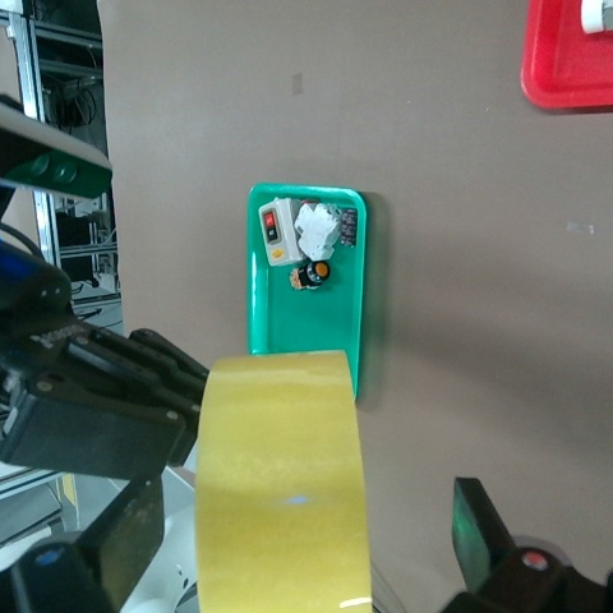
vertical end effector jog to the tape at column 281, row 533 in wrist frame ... down by 10 mm
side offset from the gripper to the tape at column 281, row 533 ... left by 9 mm
